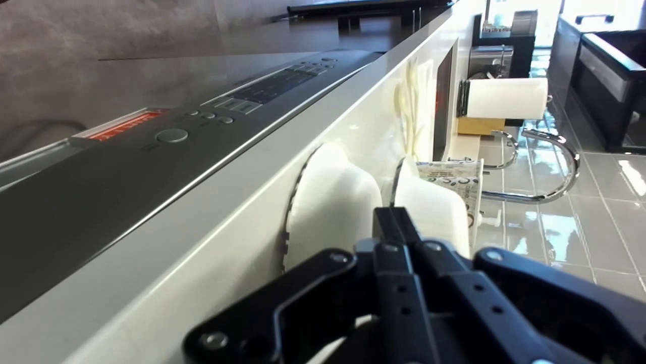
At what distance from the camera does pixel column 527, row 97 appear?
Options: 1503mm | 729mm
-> 1503mm
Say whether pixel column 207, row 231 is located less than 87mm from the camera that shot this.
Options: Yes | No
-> No
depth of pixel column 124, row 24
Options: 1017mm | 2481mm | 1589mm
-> 1017mm
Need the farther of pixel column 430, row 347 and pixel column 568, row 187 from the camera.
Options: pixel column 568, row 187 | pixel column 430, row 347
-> pixel column 568, row 187
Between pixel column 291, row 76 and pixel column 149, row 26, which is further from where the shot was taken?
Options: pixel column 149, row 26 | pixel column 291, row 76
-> pixel column 149, row 26
